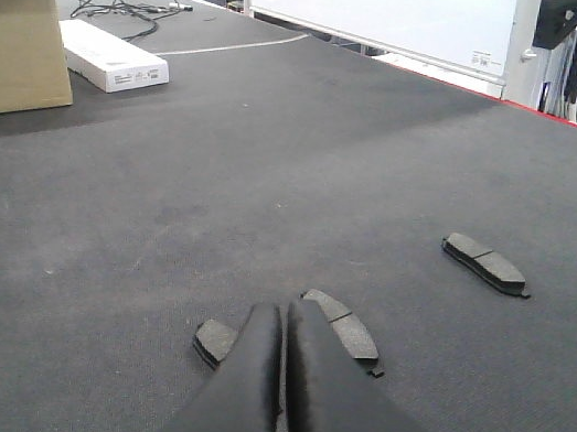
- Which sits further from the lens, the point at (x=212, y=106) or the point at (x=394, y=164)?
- I think the point at (x=212, y=106).
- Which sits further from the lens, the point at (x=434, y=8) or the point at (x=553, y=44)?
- I think the point at (x=553, y=44).
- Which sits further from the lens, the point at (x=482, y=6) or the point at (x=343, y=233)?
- I think the point at (x=482, y=6).
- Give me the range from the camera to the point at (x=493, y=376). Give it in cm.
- About 45.4 centimeters from the camera.
